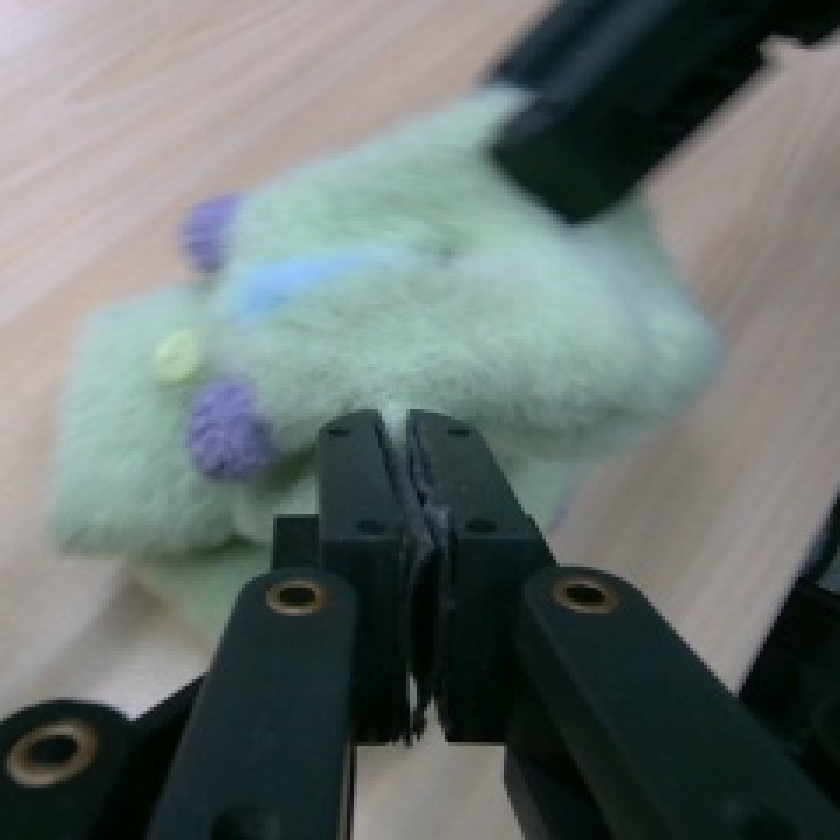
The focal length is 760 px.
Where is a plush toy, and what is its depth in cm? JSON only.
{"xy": [397, 292], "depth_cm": 10.2}
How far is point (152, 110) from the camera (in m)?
0.253
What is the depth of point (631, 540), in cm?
16.6
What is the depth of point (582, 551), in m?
0.165
